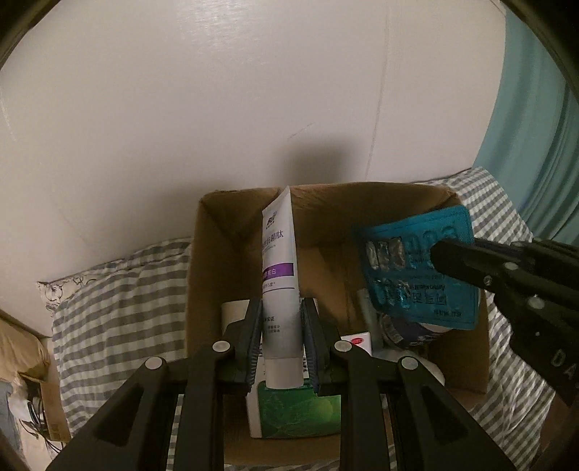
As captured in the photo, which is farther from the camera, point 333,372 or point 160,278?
point 160,278

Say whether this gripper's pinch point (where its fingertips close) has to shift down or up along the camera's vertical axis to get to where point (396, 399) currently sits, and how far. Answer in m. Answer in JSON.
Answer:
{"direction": "down", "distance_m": 0.020}

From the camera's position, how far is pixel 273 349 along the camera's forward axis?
0.103 m

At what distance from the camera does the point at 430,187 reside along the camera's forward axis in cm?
14.7

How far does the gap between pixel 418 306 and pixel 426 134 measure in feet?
0.857

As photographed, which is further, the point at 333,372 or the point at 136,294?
the point at 136,294

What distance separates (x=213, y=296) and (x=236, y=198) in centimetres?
7.3

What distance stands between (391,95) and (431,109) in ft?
0.277

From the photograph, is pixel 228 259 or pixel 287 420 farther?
pixel 228 259

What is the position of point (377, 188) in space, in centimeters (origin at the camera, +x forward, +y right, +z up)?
(15.3, 7.2, 4.4)

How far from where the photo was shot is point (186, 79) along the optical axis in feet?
0.430

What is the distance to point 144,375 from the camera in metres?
0.056

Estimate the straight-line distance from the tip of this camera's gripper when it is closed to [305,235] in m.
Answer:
0.098

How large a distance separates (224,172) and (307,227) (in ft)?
0.336

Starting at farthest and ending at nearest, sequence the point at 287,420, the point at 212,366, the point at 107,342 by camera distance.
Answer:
the point at 107,342 → the point at 287,420 → the point at 212,366

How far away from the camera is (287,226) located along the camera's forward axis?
0.131m

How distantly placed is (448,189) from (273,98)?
173 millimetres

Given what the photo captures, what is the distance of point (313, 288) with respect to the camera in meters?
0.223

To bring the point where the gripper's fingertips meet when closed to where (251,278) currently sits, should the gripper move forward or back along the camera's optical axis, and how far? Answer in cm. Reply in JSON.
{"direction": "forward", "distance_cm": 9.5}

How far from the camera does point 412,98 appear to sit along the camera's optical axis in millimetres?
194

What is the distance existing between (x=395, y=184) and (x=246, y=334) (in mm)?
146

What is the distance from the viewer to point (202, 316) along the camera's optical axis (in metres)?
0.138

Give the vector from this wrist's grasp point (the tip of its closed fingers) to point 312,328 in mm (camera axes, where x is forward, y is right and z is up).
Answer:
(-40, 13, 0)

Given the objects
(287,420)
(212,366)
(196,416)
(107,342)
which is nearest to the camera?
(196,416)

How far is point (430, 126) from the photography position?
234 millimetres

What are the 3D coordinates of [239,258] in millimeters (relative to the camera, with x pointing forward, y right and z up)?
(217, -42, -12)

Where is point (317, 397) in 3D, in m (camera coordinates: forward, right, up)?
(0.124, 0.024, -0.102)
